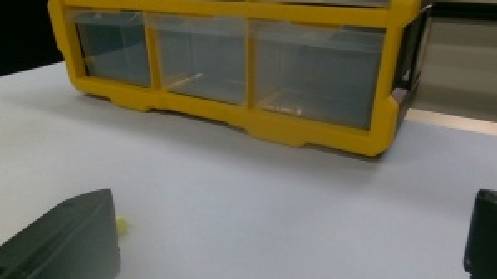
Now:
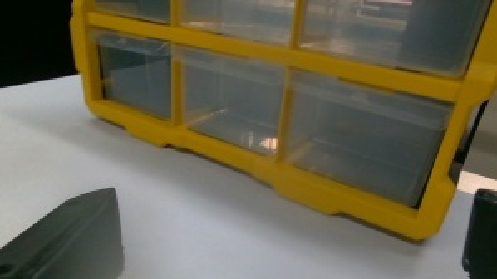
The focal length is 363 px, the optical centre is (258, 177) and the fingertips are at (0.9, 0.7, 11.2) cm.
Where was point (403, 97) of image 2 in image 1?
[344, 30]
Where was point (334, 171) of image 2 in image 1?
[299, 110]
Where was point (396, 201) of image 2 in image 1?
[352, 127]
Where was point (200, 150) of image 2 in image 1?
[180, 109]
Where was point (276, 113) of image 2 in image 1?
[242, 63]
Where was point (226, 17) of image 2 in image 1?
out of view
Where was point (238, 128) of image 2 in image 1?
[213, 87]
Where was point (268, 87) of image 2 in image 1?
[233, 40]
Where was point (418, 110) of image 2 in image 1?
[358, 39]
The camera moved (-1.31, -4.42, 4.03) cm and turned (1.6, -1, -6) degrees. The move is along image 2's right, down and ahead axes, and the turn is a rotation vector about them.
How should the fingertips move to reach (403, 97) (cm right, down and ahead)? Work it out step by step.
In image 1: (344, 30)
Lens distortion: small
Corrected for the turn = (344, 30) rotated by (-1.6, 1, 6) degrees = (364, 51)
Disparity in y = 51 − 97 = -46 px
Pixels from centre = 51 − 177 = -126 px
Depth = (focal length × move down − pixels from centre × move ahead) / disparity = (363 × (-4.42) − (-126) × 4.03) / (-46) = (-1604.46 − (-507.78)) / (-46) = -1096.68 / (-46) = 23.8 cm
Right of the camera = (x − centre x) × depth / focal length = (403 − 258) × 23.8 / 363 = 9.5 cm
Down from the camera = (y − centre y) × depth / focal length = (97 − 177) × 23.8 / 363 = -5.2 cm
From the fingertips = (right, down, depth) − fingertips = (9.5, -5.2, 23.8) − (0.9, 0.7, 11.2) = (8.6, -5.9, 12.6) cm
Between the fingers? no
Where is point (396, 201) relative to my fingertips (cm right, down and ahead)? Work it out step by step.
In image 1: (352, 127)
Lens distortion: small
Corrected for the turn = (352, 127) rotated by (-1.6, 1, 6) degrees = (363, 147)
Disparity in y = 147 − 201 = -54 px
Pixels from centre = 147 − 177 = -30 px
Depth = (focal length × move down − pixels from centre × move ahead) / disparity = (363 × (-4.42) − (-30) × 4.03) / (-54) = (-1604.46 − (-120.9)) / (-54) = -1483.56 / (-54) = 27.5 cm
Right of the camera = (x − centre x) × depth / focal length = (396 − 258) × 27.5 / 363 = 10.5 cm
Down from the camera = (y − centre y) × depth / focal length = (201 − 177) × 27.5 / 363 = 1.8 cm
From the fingertips = (right, down, depth) − fingertips = (10.5, 1.8, 27.5) − (0.9, 0.7, 11.2) = (9.6, 1.1, 16.3) cm
Between the fingers? no
